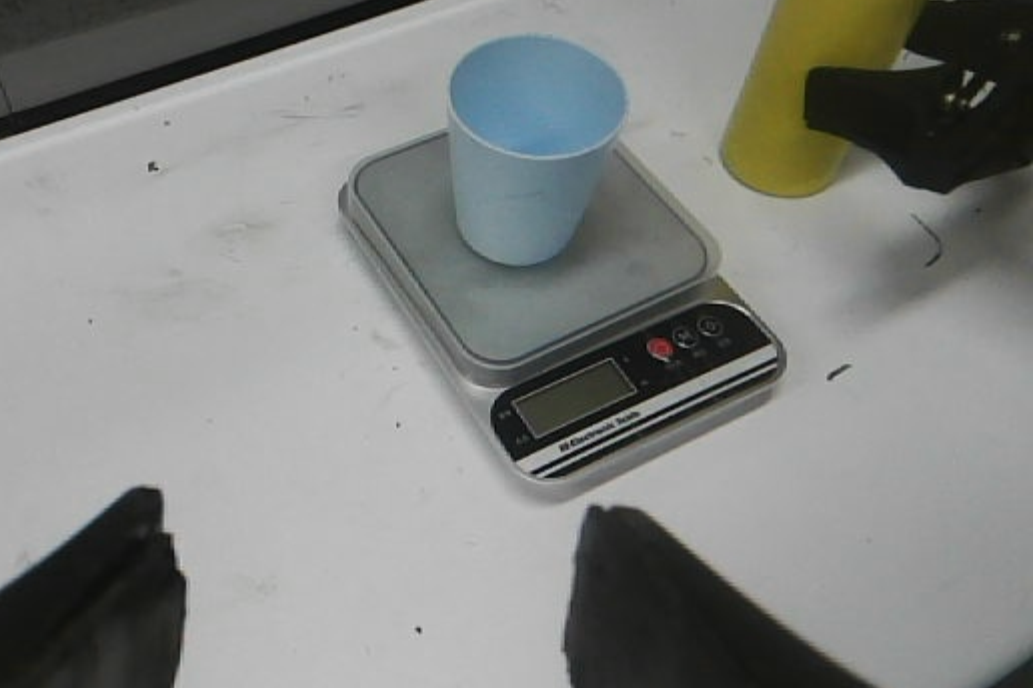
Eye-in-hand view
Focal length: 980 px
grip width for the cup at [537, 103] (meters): 0.07
